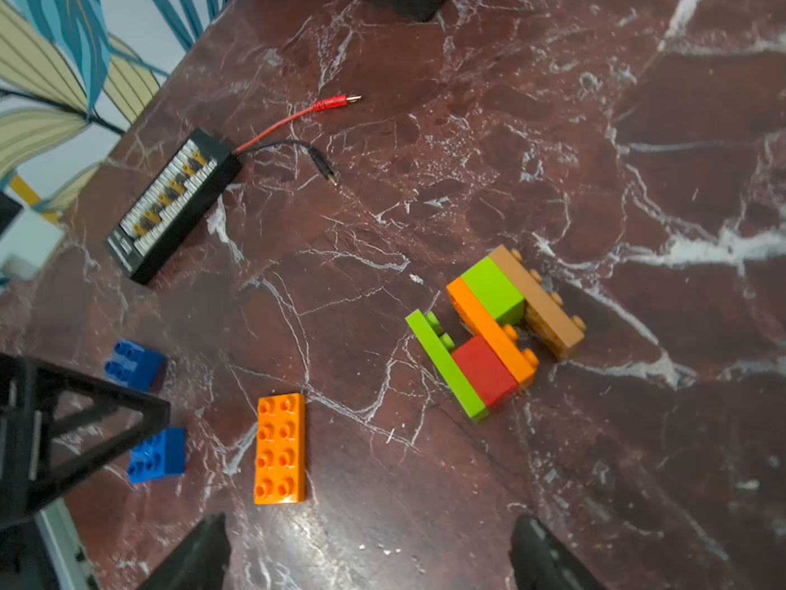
The orange square brick at pixel (281,410) lies at roughly 9.9 inches from the camera.
To grasp the orange square brick at pixel (281,410), the jaws have to slide left.
